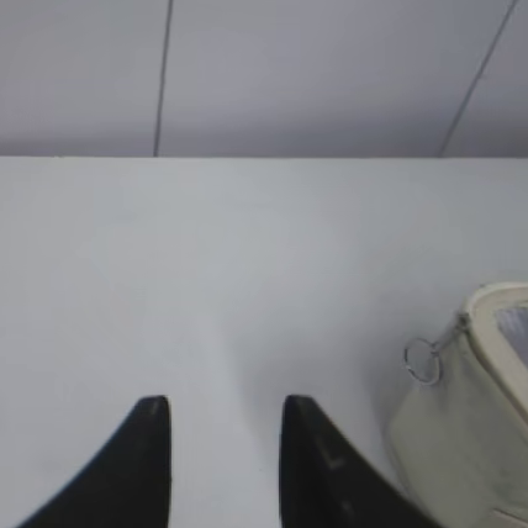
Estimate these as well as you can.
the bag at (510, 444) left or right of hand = right
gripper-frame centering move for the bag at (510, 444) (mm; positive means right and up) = 149, -117
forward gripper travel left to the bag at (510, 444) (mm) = 163
